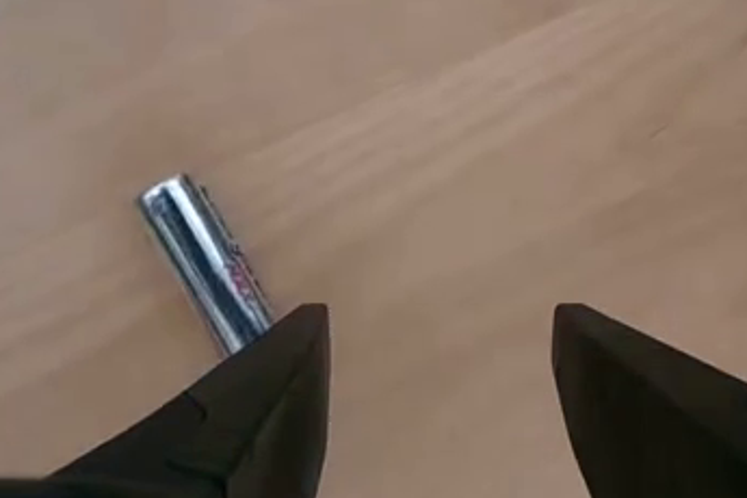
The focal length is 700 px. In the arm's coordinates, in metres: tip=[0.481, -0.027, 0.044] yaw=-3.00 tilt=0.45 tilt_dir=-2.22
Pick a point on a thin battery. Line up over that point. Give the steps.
Thin battery: pixel (200, 243)
Going straight down, the gripper lands at: (356, 296)
Offset right in the picture ≈ -0.034 m
Offset up in the picture ≈ 0.013 m
Picture right, in the arm's axes = (cos(yaw), sin(yaw)) = (cos(-3.00), sin(-3.00)) = (-0.990, -0.141)
Picture up, in the arm's axes = (-sin(yaw), cos(yaw)) = (0.141, -0.990)
Move = offset right × picture right + offset up × picture up = -0.034 × (-0.990, -0.141) + 0.013 × (0.141, -0.990) = (0.035, -0.008) m
New position = tip + move = (0.481, -0.027) + (0.035, -0.008) = (0.516, -0.035) m
Length of the move = √(0.035² + (-0.008)²) = 0.036 m
Already lined up (within 0.02 m)? 0.036 ≥ 0.02, so no
